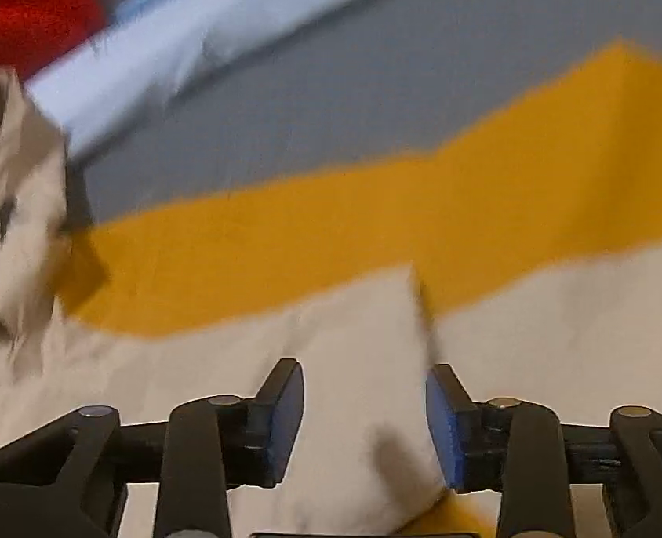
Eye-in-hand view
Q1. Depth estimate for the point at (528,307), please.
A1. 0.240 m

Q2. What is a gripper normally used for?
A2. Grasping and moving objects.

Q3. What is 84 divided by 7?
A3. 84 divided by 7 is 12.

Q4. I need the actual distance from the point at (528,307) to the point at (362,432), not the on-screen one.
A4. 0.088 m

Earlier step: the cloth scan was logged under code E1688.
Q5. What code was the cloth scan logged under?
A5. The cloth scan was logged under code E1688.

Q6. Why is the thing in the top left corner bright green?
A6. It isn't green; it's red.

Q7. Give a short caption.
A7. A robot gripper hovers over crumpled fabric with beige, mustard and grey areas.

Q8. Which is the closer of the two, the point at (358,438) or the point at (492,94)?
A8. The point at (358,438)

